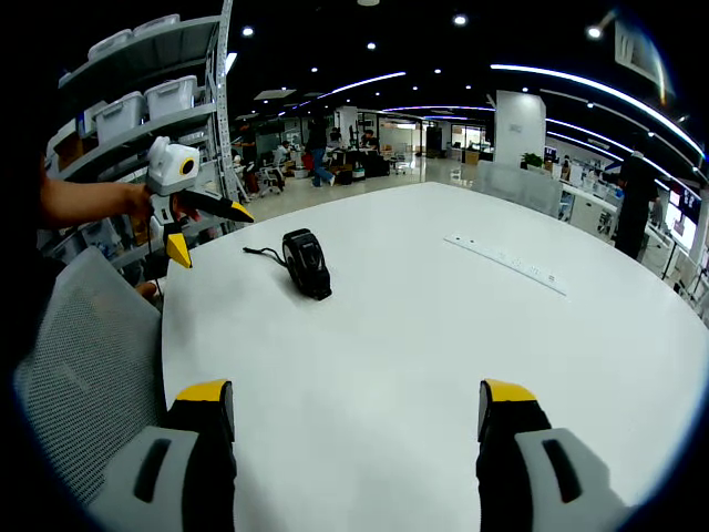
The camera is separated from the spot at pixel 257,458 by 144 mm.
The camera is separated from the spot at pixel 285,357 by 248 mm.
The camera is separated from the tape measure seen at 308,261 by 323 mm.
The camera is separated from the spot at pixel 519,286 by 337 mm.
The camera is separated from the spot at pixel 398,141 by 5068 mm.
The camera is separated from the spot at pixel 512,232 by 536 mm.
